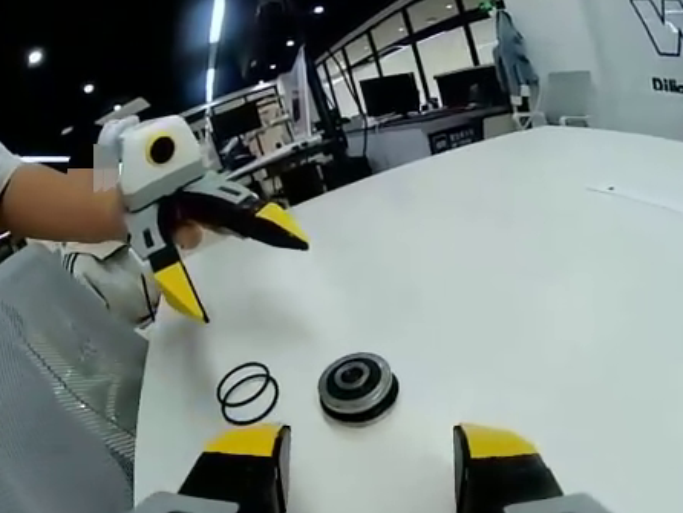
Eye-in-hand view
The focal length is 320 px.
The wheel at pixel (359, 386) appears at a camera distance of 16.2 cm.
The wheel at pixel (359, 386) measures 4.2 cm across.
